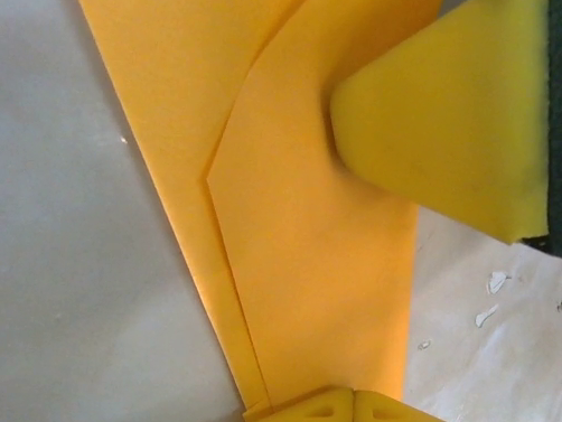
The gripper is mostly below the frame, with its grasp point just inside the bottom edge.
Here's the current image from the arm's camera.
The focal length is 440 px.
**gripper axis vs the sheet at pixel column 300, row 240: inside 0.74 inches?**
No

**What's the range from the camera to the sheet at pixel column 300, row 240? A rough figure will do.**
~3 inches

